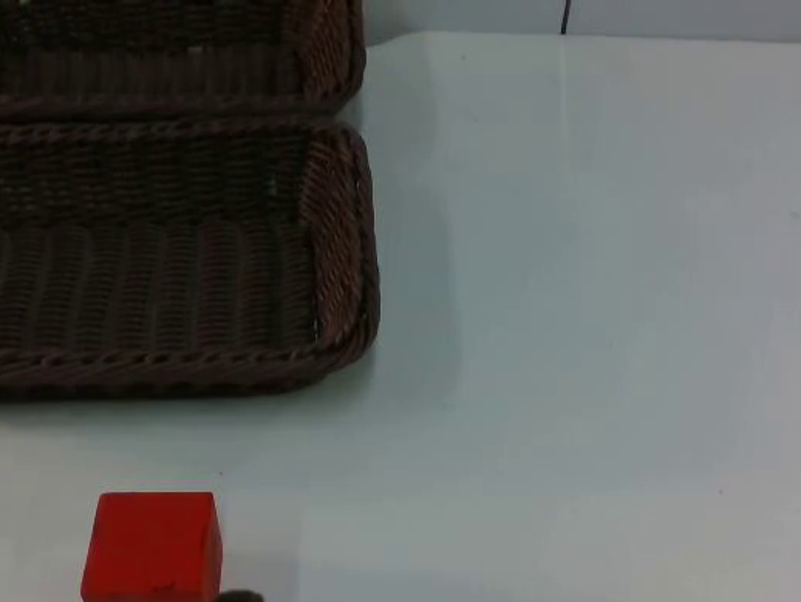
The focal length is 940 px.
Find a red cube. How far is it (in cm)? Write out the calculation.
Pixel: (150, 564)
Edges: (85, 568), (220, 568)
Size in the image = 220 − 85 = 135 px
True size ≈ 5.8 cm
Depth = focal length × true size / size in the image = 940 × 5.8 / 135 = 40.4 cm
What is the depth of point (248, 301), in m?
0.52
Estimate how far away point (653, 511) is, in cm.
44.2
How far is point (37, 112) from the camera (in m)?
0.55
